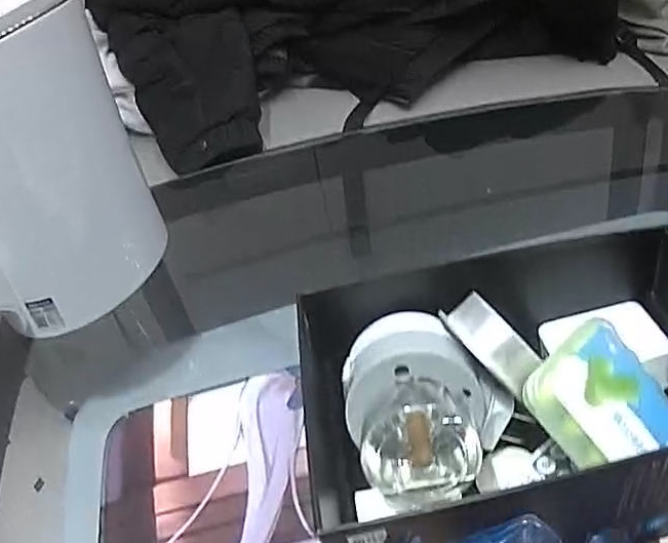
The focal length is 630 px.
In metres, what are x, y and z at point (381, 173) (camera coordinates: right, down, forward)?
(0.035, -0.077, 0.493)

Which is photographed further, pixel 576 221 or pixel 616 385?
pixel 576 221

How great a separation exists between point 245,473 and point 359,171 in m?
0.281

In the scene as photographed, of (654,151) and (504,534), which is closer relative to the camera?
(504,534)

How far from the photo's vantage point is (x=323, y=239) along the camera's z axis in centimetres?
43.6

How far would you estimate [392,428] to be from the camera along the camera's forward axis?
0.230m

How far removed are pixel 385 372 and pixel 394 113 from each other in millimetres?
590

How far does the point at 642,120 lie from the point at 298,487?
0.434 metres

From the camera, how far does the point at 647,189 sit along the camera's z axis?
41.5cm

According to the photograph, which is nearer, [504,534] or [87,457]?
[504,534]

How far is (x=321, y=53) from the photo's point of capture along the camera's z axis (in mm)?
846

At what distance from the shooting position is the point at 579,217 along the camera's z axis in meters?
0.399

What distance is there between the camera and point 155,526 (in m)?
0.280

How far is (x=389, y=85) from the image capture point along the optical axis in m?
0.787

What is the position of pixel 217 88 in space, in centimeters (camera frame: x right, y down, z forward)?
(-15.5, -22.9, 76.6)

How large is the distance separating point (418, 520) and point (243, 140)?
0.610 m

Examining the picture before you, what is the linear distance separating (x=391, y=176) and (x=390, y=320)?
0.790 feet

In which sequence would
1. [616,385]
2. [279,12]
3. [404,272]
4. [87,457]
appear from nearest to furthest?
[616,385] → [404,272] → [87,457] → [279,12]

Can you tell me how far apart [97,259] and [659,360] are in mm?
356

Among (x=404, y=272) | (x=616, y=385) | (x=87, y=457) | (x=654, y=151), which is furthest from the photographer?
(x=654, y=151)

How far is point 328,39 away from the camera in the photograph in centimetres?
84.2

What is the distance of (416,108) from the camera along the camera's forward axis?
77.5cm

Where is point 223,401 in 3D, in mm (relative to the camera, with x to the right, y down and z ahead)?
(-61, 67, 333)
